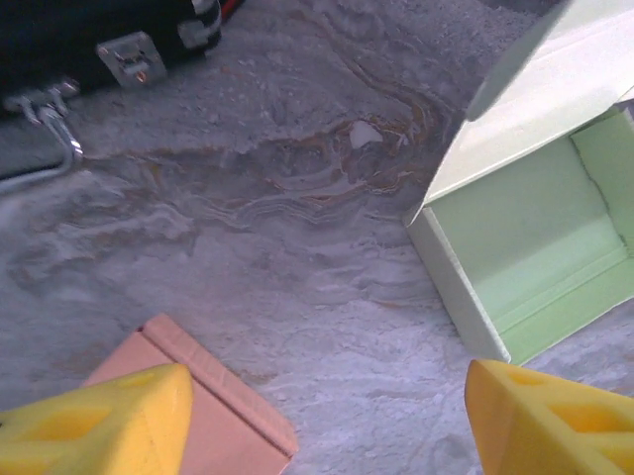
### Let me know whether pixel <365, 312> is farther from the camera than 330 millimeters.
No

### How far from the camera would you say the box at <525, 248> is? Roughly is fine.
269 millimeters

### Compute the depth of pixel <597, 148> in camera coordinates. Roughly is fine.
268 millimeters

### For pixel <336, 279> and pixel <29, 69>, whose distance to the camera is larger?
Pixel <336, 279>

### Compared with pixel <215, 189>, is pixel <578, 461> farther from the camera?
No

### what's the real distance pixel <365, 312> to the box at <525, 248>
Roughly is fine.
123 millimeters

